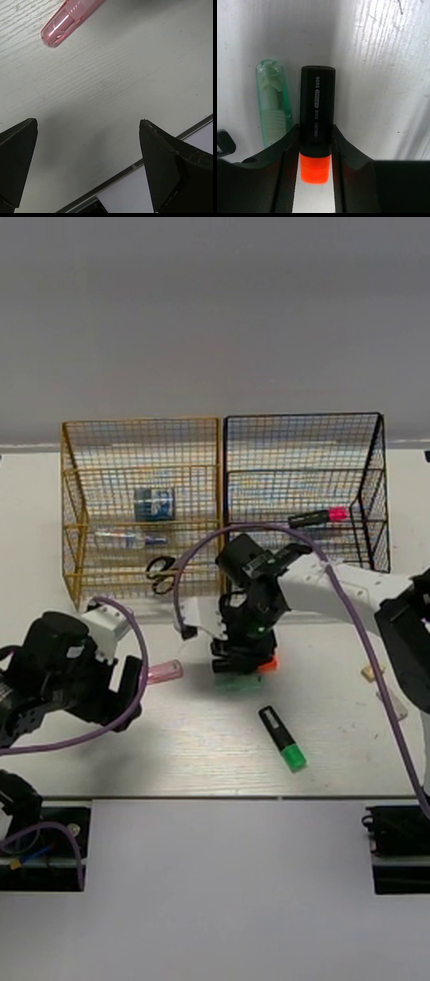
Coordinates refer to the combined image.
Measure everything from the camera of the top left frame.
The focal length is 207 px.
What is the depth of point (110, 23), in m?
0.227
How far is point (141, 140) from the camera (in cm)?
14.1
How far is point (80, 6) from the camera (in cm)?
20.6
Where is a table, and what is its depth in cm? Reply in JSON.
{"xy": [151, 72], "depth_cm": 24.7}
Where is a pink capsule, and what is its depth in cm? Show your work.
Position in the image: (73, 11)
Edges: (64, 2), (84, 20)
Size in the image = √((84 - 64)² + (20 - 2)²) = 27 px
Real size ≈ 2.7 cm
Depth = focal length × real size / size in the image = 207 × 2.7 / 27 = 20.7 cm
